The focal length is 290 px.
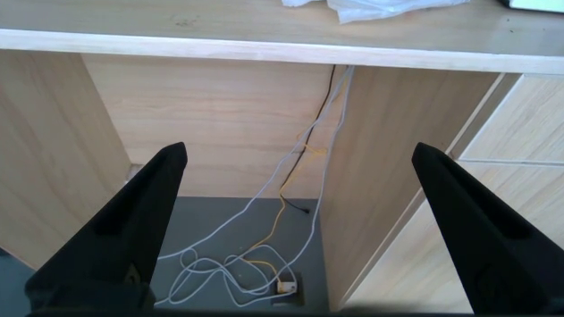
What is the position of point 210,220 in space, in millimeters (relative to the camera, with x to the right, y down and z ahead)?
(-282, 246, 1181)

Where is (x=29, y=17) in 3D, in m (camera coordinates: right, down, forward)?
(-0.219, -0.123, 0.261)

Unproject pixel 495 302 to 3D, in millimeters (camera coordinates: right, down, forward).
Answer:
(59, 40, 82)

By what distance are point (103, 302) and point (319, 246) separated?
3.663 feet

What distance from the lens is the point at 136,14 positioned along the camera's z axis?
11.37 inches

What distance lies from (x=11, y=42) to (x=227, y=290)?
0.958 meters

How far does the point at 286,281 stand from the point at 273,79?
690 millimetres

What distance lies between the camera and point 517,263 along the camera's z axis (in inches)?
2.91

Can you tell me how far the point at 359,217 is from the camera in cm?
73.0

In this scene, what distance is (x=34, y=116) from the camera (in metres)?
0.654

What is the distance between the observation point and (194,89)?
878 millimetres

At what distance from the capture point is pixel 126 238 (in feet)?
0.265

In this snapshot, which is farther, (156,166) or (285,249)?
(285,249)

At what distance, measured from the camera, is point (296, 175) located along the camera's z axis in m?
1.138

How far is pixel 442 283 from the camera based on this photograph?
0.696 m

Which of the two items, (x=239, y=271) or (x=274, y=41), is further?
(x=239, y=271)

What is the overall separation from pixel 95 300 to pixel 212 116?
0.916 m

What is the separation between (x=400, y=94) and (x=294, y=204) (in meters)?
0.772

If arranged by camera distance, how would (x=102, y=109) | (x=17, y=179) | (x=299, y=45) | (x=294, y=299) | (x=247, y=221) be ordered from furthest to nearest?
(x=247, y=221) > (x=294, y=299) > (x=102, y=109) > (x=17, y=179) > (x=299, y=45)

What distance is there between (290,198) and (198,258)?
426 mm

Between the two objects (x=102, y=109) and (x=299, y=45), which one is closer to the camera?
(x=299, y=45)

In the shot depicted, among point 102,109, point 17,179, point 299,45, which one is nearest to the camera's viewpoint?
point 299,45

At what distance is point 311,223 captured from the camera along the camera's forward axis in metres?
1.181
